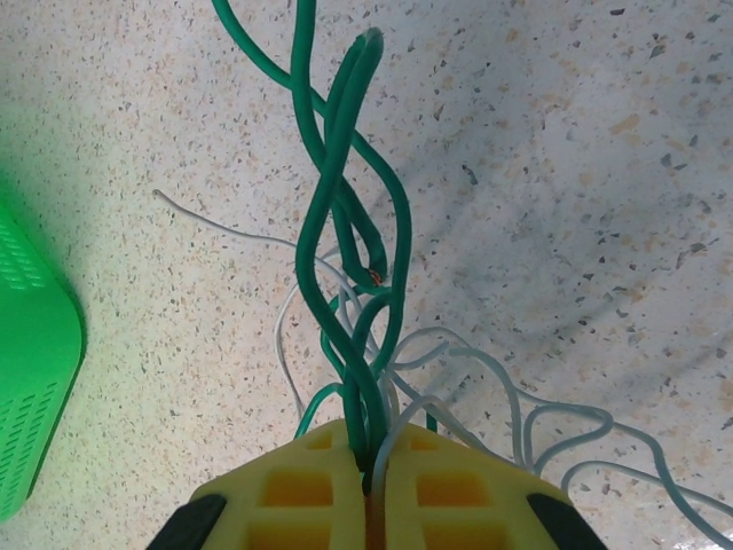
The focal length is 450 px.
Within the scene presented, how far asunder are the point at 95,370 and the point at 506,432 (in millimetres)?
244

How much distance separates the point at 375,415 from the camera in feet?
0.254

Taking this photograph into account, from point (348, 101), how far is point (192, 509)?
0.063 meters

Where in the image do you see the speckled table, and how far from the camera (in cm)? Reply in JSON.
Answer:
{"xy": [596, 149], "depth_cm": 12.7}

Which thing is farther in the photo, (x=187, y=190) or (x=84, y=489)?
(x=84, y=489)

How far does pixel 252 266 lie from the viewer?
0.198m

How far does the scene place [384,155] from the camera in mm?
161

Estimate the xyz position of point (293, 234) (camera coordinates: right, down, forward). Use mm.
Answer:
(-31, -19, 184)

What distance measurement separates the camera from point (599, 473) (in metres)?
0.131

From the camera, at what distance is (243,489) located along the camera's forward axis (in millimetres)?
65

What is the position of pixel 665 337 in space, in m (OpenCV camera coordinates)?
(0.081, 0.016, 0.121)

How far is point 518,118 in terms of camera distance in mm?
137

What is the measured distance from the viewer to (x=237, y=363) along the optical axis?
206 millimetres

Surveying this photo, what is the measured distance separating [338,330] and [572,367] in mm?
90

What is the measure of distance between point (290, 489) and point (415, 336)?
3.66 inches

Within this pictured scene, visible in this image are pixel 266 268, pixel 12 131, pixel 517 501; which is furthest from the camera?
pixel 12 131

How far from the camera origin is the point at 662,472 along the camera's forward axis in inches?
4.85

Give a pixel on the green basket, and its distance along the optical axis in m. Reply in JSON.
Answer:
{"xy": [29, 378], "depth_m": 0.237}

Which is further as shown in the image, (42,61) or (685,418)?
(42,61)
